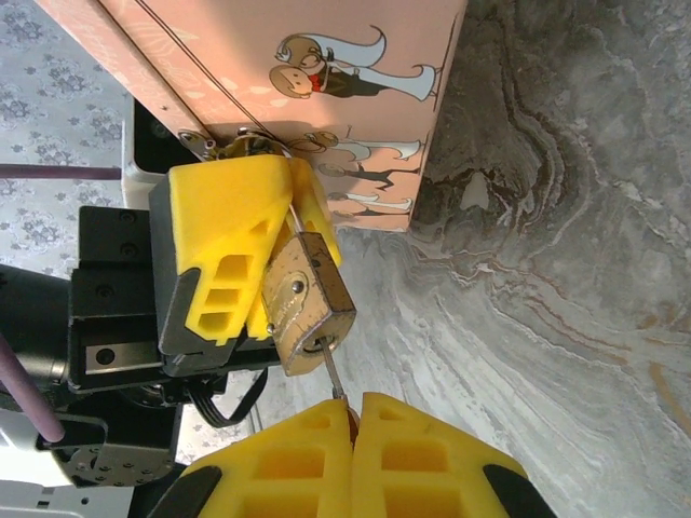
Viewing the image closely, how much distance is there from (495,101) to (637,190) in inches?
3.52

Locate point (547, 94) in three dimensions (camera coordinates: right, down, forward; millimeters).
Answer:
(76, -62, 157)

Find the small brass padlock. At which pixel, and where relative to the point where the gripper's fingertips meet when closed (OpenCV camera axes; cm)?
[308, 302], offset (-1.1, -2.5, 1.2)

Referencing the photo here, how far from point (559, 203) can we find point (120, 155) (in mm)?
686

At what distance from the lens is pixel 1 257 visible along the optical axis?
622mm

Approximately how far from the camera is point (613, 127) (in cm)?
12.8

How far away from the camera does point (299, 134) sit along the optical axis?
12.2 centimetres

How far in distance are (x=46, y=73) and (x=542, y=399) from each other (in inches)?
30.51

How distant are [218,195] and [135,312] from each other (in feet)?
0.23

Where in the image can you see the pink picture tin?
(324, 65)

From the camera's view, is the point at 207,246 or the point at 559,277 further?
the point at 559,277

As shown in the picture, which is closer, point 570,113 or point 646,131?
point 646,131

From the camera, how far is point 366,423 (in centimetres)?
7.7

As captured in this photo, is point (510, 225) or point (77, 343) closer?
point (77, 343)

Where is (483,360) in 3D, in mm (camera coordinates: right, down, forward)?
(54, 40, 167)

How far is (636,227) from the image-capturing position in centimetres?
11.6

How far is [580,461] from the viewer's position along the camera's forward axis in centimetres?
12.0

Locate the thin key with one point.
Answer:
(336, 378)

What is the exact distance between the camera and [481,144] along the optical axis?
19.4 cm

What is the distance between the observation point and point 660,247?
0.11m
